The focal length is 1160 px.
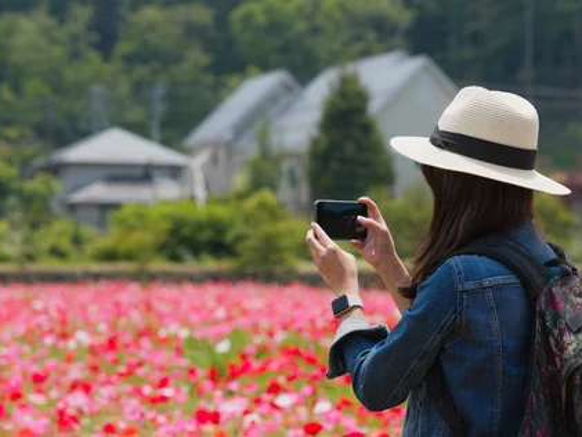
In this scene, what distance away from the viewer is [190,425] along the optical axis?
397 cm

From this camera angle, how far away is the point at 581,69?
2967 inches

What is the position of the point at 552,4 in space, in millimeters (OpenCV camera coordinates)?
(17347, -14191, 76557)

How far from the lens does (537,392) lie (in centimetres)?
229

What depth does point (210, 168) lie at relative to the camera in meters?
57.3

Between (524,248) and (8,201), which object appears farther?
(8,201)

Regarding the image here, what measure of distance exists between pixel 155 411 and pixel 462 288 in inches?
100

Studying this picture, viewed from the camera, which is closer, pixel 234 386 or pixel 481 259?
pixel 481 259

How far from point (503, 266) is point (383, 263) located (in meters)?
0.51

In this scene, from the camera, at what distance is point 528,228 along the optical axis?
8.00 ft

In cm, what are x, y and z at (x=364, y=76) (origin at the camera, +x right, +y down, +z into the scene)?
(327, -632, 5175)

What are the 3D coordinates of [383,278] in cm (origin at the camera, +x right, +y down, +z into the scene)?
(23, 15, 286)

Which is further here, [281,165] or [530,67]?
[530,67]

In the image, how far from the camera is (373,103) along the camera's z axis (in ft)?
154

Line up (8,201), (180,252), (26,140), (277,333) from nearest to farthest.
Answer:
1. (277,333)
2. (180,252)
3. (8,201)
4. (26,140)

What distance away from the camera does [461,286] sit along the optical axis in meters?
2.30

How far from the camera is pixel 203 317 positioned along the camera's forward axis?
8258 millimetres

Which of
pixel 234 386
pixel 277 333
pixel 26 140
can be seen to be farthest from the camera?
pixel 26 140

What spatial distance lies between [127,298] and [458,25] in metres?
71.9

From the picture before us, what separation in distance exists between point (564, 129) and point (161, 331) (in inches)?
2478

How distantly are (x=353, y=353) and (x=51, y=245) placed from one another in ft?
58.9

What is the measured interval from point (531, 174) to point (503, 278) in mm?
253

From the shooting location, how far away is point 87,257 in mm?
19494
